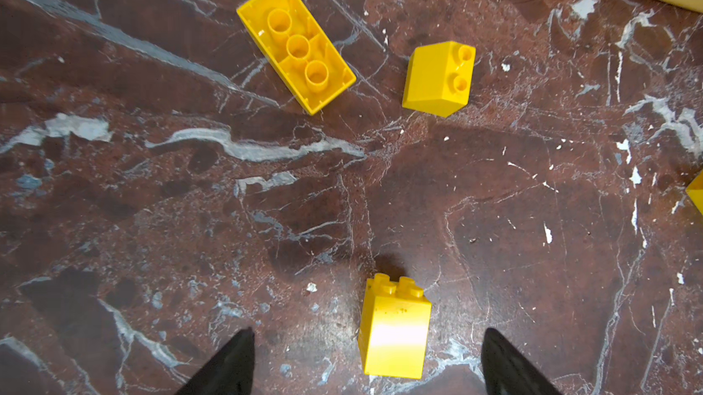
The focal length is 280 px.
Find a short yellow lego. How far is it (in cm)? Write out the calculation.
Pixel: (442, 63)
Edge pixels: (407, 72), (470, 83)
Size in pixels = √((470 - 407)² + (83 - 72)²) = 64 px
Real size ≈ 3.8 cm
Distance from the camera = focal length × real size / size in pixels = 280 × 3.8 / 64 = 16.6 cm
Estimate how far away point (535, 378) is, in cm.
7.0
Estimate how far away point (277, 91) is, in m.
0.17
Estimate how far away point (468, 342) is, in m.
0.19
